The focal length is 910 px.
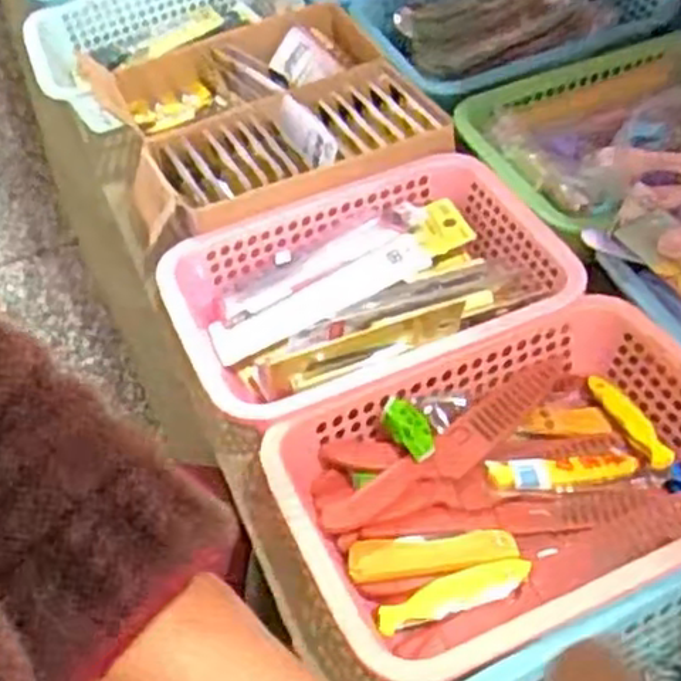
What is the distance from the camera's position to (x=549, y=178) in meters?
0.784

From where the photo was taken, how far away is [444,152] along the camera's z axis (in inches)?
32.68

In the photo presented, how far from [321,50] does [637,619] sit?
660mm

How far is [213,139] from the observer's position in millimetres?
865

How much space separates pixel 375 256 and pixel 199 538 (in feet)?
1.544

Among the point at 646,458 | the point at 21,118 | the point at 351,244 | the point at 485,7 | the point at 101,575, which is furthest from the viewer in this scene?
the point at 21,118

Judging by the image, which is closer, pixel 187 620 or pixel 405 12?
pixel 187 620

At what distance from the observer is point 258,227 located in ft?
2.581

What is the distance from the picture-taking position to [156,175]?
819mm

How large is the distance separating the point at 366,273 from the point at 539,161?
0.187 metres

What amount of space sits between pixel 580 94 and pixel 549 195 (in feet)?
0.584

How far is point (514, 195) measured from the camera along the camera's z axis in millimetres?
797

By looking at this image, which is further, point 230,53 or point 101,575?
point 230,53

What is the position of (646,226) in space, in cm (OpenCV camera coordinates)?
(24.2, -9.0, 72.1)

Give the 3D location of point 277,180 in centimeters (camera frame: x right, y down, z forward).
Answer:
(-5.6, -14.1, 79.9)

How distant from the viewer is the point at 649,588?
529 millimetres

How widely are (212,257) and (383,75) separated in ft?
0.908

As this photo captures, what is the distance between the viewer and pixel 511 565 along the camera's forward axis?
1.963 ft

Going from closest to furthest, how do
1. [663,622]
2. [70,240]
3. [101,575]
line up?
[101,575] < [663,622] < [70,240]

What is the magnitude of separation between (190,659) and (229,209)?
0.538m

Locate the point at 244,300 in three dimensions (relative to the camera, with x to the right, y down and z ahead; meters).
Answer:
(-0.081, -0.034, 0.766)

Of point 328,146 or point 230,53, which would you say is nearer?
point 328,146

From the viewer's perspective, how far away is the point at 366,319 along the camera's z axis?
0.707 m
